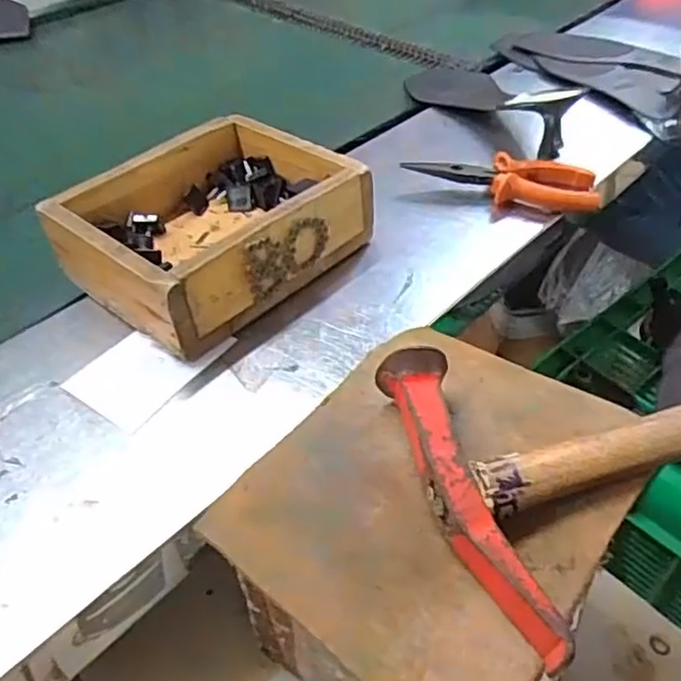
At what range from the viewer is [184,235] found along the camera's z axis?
492mm

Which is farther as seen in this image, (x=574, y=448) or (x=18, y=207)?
(x=18, y=207)

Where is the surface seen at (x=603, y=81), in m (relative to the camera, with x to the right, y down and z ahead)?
(0.264, -0.260, 0.654)

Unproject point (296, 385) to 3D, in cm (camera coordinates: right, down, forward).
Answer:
(-2.7, 2.8, 40.4)

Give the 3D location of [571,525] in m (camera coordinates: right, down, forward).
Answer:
(0.103, 0.082, 0.291)

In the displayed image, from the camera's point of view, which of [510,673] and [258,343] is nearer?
[510,673]

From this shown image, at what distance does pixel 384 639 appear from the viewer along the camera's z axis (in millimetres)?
258

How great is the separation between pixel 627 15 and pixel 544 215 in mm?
456

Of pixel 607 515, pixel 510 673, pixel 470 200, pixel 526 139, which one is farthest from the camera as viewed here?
pixel 526 139

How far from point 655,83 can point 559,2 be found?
0.338 meters

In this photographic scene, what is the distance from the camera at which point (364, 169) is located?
17.83 inches

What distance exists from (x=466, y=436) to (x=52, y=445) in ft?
0.756

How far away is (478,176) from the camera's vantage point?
527mm

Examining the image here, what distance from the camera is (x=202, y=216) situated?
51.4cm

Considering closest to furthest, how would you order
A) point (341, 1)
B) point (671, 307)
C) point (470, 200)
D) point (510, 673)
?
point (510, 673) < point (470, 200) < point (671, 307) < point (341, 1)

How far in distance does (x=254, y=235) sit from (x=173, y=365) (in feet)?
0.317

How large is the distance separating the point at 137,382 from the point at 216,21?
710 millimetres

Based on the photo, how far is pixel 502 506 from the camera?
275 mm

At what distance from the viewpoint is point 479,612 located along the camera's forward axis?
0.263 m

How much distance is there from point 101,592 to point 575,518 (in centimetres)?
22.6

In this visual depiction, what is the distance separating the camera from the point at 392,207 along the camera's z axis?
1.740 ft

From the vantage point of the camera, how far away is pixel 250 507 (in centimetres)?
30.0

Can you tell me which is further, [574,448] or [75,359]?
[75,359]
